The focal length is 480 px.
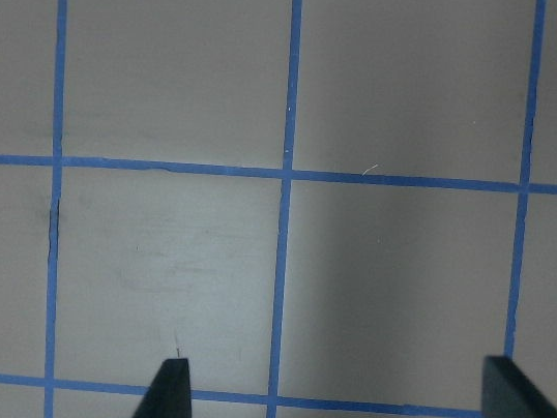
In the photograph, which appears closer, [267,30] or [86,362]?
[267,30]

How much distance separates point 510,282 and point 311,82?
0.953 feet

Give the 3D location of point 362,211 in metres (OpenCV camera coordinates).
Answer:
(0.087, 0.003, 0.490)

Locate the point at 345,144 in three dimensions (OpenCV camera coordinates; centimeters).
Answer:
(6.8, -6.6, 48.6)

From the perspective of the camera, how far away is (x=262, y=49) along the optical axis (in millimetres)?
484

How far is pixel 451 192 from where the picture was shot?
1.581 feet

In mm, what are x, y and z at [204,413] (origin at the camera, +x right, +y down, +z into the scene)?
(-78, 217, 520)

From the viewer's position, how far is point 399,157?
483mm

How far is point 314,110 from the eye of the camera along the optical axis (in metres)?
0.485

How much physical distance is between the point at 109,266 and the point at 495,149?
0.418 m

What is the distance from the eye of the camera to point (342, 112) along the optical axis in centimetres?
48.4

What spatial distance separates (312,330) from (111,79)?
334 millimetres

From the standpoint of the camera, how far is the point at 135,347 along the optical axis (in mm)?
520

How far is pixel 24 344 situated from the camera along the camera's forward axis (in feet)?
1.734

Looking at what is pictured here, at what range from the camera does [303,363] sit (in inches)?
19.98

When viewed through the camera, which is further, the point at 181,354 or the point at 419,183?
the point at 181,354

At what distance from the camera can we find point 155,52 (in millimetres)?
493

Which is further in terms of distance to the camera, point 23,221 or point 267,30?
point 23,221

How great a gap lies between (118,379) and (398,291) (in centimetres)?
31.1

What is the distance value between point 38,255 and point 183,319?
16.8 centimetres

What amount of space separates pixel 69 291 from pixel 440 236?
1.290 feet
